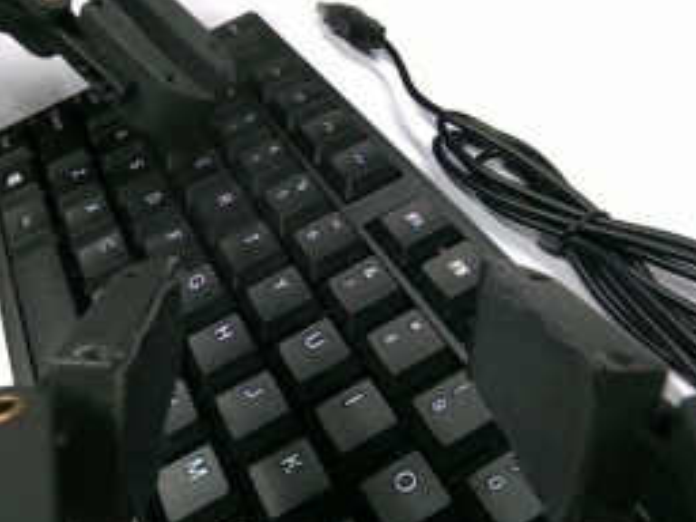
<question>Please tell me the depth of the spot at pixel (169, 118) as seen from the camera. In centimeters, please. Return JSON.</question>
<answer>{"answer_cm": 16.3}</answer>
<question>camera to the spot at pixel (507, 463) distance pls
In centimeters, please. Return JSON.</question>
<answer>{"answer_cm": 12.2}</answer>
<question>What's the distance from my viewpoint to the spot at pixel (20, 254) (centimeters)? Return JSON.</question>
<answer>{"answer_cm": 17.3}</answer>
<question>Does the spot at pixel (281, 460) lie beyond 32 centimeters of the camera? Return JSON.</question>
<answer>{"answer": false}</answer>
